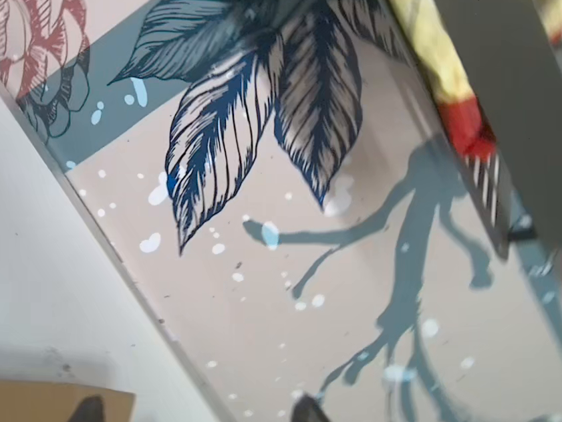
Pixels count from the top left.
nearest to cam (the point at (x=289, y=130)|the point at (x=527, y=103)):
the point at (x=527, y=103)
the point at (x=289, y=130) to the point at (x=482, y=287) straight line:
23.7 cm
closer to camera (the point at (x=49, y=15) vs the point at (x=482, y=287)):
the point at (x=49, y=15)
